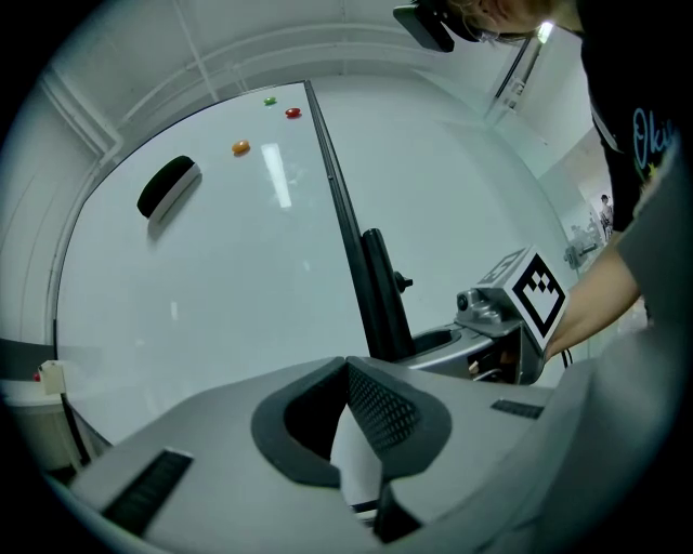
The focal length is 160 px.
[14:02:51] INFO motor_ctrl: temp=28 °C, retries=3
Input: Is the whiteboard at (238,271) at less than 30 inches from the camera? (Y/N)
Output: Y.
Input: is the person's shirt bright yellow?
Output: no, the shirt is black.
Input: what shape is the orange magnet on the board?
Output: round, like a button
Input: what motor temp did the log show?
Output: the log showed a motor temp of 28 °C.
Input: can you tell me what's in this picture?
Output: a fisheye view past a grey gripper shows a whiteboard with an eraser and a few colorful magnets on it, with a person in a black shirt standing on the right.
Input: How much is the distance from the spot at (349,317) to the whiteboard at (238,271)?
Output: 15.6 inches.
